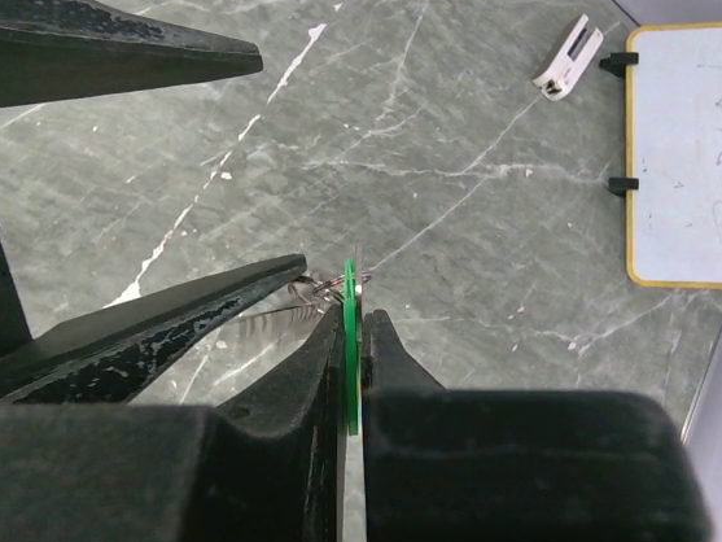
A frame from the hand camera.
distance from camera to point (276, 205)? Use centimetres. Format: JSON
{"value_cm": 44.9}

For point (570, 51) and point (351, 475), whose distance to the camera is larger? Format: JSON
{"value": "point (570, 51)"}

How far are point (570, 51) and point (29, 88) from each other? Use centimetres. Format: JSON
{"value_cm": 55.6}

